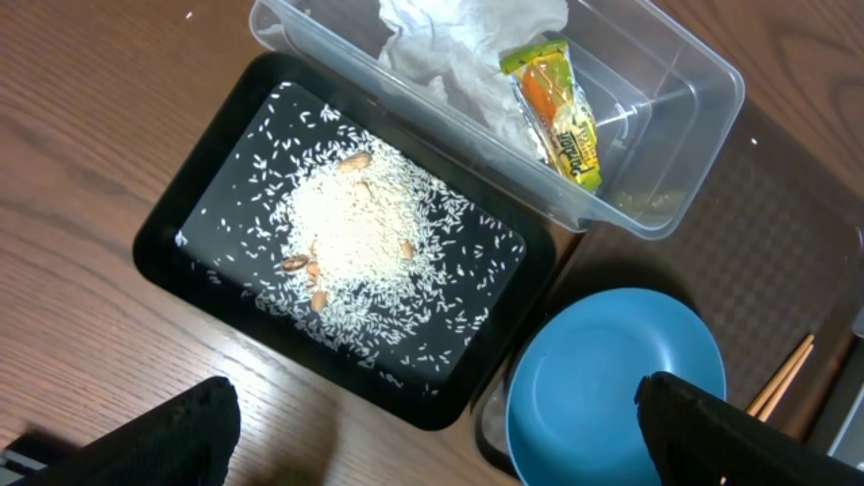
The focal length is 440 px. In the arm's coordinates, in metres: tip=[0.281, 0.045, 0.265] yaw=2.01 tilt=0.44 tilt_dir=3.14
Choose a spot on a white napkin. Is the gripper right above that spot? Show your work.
White napkin: at (448, 42)
Spot straight below the gripper: (368, 265)
Error right in the image ≈ 0.059 m
Error up in the image ≈ 0.175 m
Image right, in the arm's axes = (cos(yaw), sin(yaw)) = (cos(2.01), sin(2.01)) = (-0.425, 0.905)
Image up, in the arm's axes = (-sin(yaw), cos(yaw)) = (-0.905, -0.425)
Move = error right × image right + error up × image up = 0.059 × (-0.425, 0.905) + 0.175 × (-0.905, -0.425) = (-0.183, -0.021) m
Goal = tip + move = (0.281, 0.045) + (-0.183, -0.021) = (0.098, 0.024) m
Length of the move = √((-0.183)² + (-0.021)²) = 0.184 m
Lined up (within 0.02 m)? 0.184 ≥ 0.02, so no
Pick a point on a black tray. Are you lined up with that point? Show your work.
Black tray: at (191, 276)
Spot straight below the gripper: (368, 265)
Error right in the image ≈ -0.138 m
Error up in the image ≈ -0.007 m
Image right, in the arm's axes = (cos(yaw), sin(yaw)) = (cos(2.01), sin(2.01)) = (-0.425, 0.905)
Image up, in the arm's axes = (-sin(yaw), cos(yaw)) = (-0.905, -0.425)
Move = error right × image right + error up × image up = -0.138 × (-0.425, 0.905) + (-0.007) × (-0.905, -0.425) = (0.065, -0.122) m
Goal = tip + move = (0.281, 0.045) + (0.065, -0.122) = (0.346, -0.077) m
Length of the move = √(0.065² + (-0.122)²) = 0.138 m
Lined up (within 0.02 m)? 0.138 ≥ 0.02, so no
